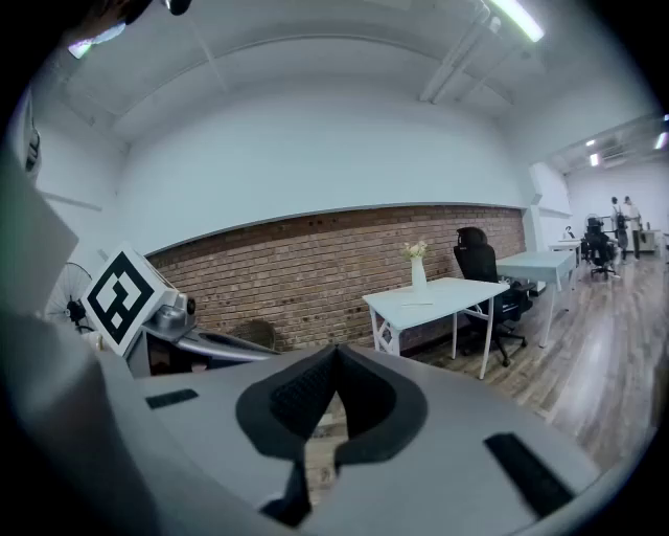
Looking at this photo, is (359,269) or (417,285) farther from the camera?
(359,269)

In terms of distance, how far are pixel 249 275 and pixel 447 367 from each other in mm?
1917

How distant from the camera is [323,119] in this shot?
1.12 metres

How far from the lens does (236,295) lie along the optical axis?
1.23m

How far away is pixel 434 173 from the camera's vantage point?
4.091ft

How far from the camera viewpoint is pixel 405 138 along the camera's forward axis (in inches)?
47.56

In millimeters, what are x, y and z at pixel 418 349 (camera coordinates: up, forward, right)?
(-854, 1422, 848)

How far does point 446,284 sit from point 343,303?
83.7 centimetres

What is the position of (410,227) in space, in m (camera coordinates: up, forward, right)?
(0.362, 1.372, 0.685)

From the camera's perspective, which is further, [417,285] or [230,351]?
[417,285]

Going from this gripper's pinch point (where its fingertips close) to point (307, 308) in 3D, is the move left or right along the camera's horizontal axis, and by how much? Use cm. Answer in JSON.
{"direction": "left", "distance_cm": 23.4}

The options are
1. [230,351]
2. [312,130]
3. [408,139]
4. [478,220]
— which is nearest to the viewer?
[230,351]

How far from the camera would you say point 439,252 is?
1408 millimetres

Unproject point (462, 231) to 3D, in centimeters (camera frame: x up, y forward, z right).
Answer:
(28.9, 109.8, 104.8)

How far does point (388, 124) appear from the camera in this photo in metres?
1.19

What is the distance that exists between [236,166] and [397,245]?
1.55m

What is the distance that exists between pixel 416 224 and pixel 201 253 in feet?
6.65

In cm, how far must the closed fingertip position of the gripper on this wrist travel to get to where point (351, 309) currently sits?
126.7

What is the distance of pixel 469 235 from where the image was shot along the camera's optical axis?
103.4cm

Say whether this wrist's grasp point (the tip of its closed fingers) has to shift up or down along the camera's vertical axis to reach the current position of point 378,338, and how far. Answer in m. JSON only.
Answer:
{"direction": "down", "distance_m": 0.431}

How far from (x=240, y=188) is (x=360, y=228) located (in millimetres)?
1037

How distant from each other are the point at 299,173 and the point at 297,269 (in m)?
0.77

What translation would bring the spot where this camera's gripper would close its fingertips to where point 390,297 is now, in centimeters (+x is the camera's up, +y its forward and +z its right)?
(-15.5, 90.5, 36.5)

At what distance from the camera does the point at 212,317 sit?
120.1 centimetres

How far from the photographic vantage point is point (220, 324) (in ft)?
3.97

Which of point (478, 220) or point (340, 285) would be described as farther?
point (478, 220)

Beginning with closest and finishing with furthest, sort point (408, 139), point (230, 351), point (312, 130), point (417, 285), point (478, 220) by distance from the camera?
point (230, 351), point (417, 285), point (312, 130), point (408, 139), point (478, 220)
